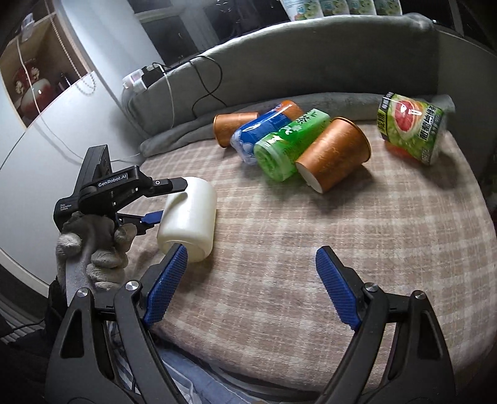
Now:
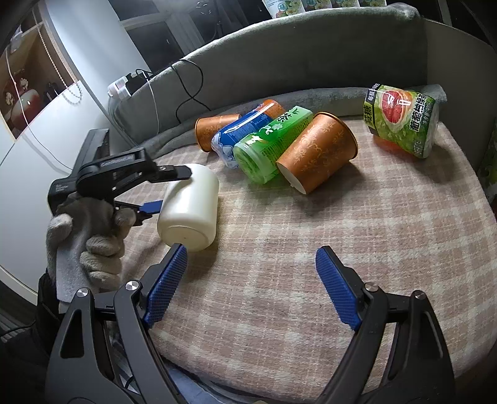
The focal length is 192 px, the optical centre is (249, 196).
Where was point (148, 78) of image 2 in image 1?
[165, 72]
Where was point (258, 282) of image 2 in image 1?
[276, 273]
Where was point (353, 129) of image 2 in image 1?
[367, 134]
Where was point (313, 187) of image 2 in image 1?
[329, 186]
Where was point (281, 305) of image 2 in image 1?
[297, 295]
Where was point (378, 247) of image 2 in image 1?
[386, 244]
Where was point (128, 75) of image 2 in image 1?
[144, 68]
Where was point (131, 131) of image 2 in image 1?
[145, 123]
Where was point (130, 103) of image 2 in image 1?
[145, 96]
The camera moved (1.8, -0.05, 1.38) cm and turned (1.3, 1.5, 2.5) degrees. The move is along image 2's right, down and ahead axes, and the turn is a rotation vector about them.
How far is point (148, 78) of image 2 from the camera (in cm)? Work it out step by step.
In image 1: (165, 72)
Lens distortion: too large to triangulate
Depth ≈ 38.0 cm
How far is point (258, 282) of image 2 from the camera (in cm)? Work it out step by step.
In image 1: (276, 273)
Lens distortion: too large to triangulate
Depth ≈ 17.7 cm
